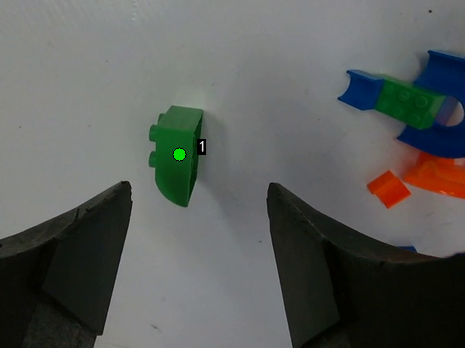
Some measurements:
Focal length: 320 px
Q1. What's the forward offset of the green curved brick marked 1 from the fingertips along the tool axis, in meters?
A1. 0.023

